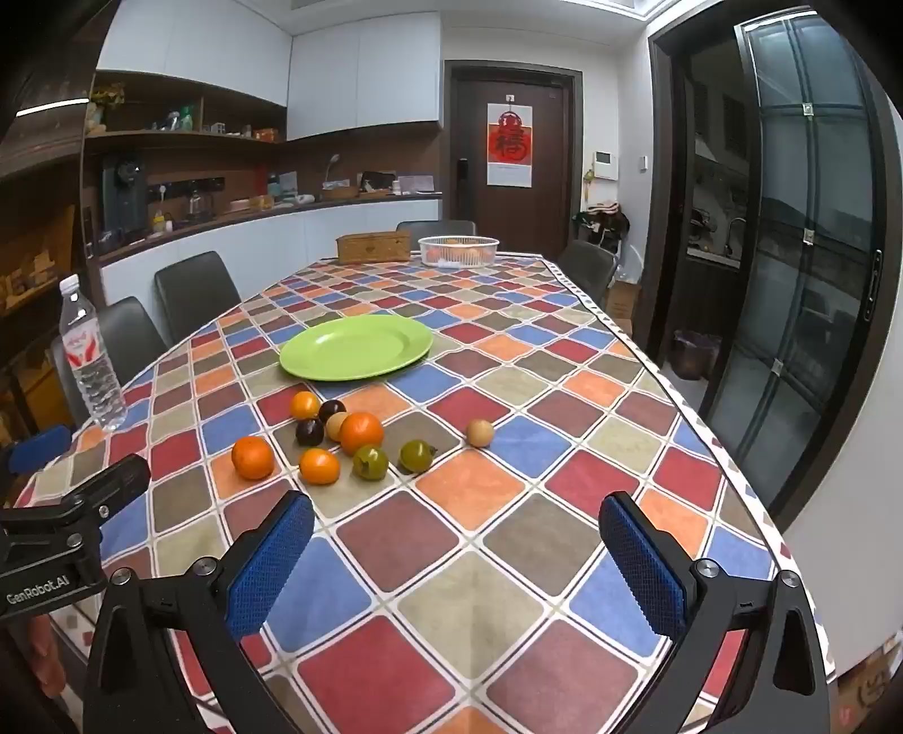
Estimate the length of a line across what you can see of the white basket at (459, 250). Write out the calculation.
Real span ≈ 23.4 cm
Edges: (420, 252), (496, 252)
Apparent span = 496 − 420 = 76 px
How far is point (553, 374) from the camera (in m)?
0.435
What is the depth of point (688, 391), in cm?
175.6
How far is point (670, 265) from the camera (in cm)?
169.3
